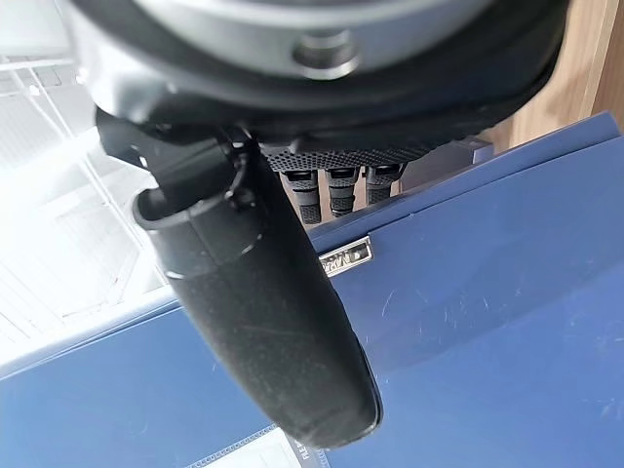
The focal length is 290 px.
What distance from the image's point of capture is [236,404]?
0.136 meters

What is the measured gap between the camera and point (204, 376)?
0.125 m

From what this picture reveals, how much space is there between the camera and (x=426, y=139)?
0.062m

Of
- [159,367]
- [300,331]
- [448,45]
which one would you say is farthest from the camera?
[159,367]

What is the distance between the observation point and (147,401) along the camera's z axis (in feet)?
0.419

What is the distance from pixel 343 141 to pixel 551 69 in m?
0.044

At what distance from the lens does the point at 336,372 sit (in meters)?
0.075

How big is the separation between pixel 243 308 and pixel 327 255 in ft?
0.229

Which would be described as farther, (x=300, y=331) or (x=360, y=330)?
(x=360, y=330)

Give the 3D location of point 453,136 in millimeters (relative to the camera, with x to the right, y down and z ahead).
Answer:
(30, -22, 62)

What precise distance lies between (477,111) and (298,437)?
0.090 meters

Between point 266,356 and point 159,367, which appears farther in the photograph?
point 159,367

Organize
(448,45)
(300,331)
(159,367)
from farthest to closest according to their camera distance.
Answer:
(159,367), (300,331), (448,45)

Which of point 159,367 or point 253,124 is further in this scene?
point 159,367

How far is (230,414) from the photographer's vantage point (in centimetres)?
13.9

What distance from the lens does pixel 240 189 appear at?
56 millimetres

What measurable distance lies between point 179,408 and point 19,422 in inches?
2.59

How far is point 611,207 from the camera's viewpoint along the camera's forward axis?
5.52 inches

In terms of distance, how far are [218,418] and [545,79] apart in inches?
6.66

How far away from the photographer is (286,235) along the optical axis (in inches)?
2.51

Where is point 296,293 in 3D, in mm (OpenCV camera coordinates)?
(-3, 11, 65)

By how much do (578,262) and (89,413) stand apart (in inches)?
9.09

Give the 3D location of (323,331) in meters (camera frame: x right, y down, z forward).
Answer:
(0.003, 0.021, 0.070)
